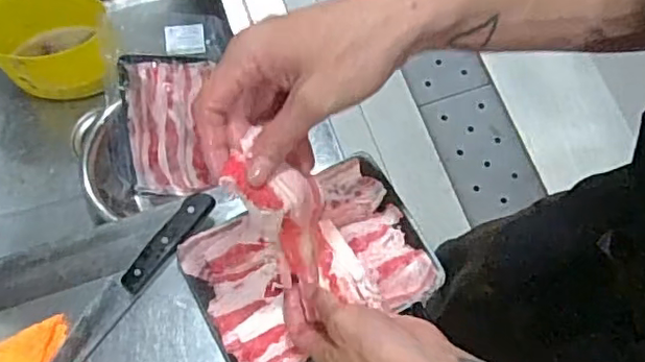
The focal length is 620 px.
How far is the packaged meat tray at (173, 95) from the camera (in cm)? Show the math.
Edge pixels: (180, 22), (180, 198)
True size ~ 26.9 cm
Size in the image = 198 - 22 = 176 px
Distance = focal length * true size / size in the image = 620 * 26.9 / 176 = 94.8 cm
